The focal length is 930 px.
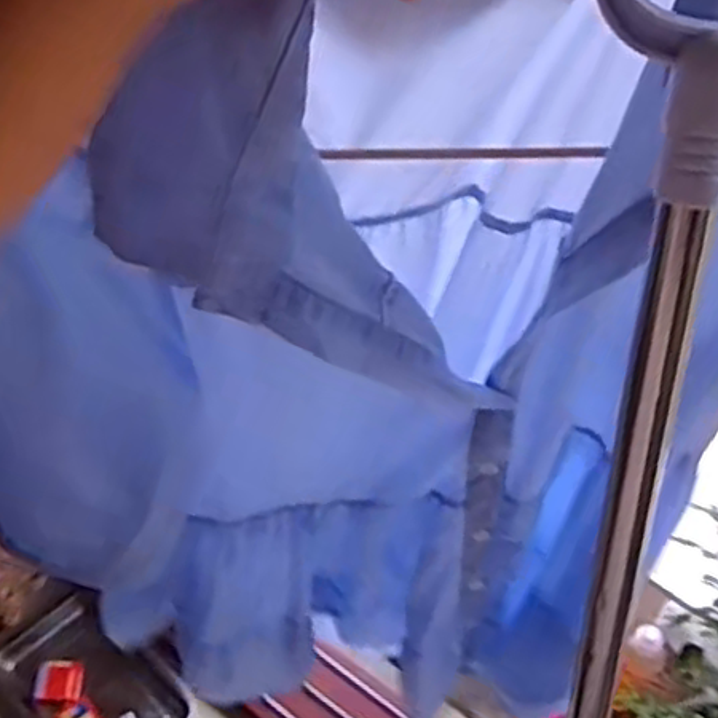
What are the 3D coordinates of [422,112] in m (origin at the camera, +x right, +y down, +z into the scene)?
(0.023, -0.090, 0.345)

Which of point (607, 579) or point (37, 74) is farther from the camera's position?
point (607, 579)

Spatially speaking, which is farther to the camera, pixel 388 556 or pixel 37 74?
pixel 388 556

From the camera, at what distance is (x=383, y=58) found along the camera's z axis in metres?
0.310

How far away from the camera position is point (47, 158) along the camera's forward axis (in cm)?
24.7

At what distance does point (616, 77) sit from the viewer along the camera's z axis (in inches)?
12.82

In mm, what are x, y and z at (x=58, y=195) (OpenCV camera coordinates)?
(-109, -59, 338)

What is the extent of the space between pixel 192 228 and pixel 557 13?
13.9cm

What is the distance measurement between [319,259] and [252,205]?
40mm

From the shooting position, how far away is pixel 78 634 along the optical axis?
4.723 ft

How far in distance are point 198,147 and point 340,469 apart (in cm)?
28.9

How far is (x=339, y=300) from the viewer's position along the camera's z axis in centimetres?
35.8

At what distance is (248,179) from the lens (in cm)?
30.6

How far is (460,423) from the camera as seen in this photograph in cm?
47.9

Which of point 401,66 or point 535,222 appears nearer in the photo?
point 401,66

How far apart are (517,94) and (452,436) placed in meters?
0.205

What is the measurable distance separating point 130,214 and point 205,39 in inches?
2.87

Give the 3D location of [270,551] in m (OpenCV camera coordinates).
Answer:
(-0.061, 0.133, 0.631)

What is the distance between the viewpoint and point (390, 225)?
0.410 meters

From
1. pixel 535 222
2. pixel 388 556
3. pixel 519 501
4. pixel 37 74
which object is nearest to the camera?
pixel 37 74

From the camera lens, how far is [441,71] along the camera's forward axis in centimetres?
32.6

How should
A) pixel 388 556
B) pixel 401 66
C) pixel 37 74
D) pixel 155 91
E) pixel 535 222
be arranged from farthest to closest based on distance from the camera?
pixel 388 556 → pixel 535 222 → pixel 401 66 → pixel 155 91 → pixel 37 74

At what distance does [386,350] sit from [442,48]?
0.121 m
